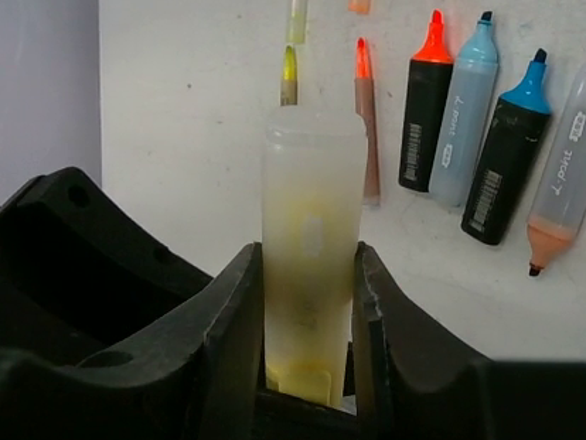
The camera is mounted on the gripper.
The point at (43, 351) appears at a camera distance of 14 cm.
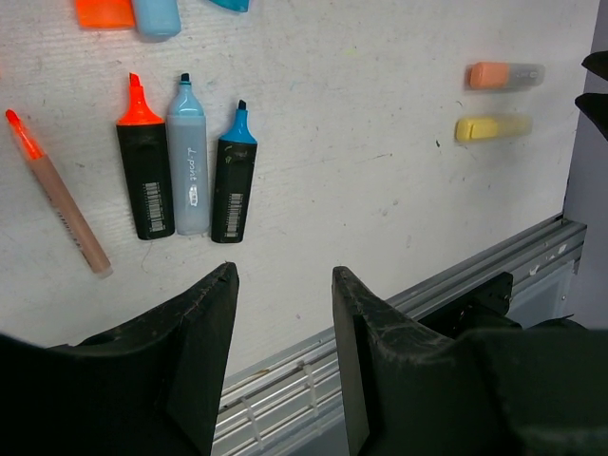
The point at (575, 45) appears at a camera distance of 44 cm.
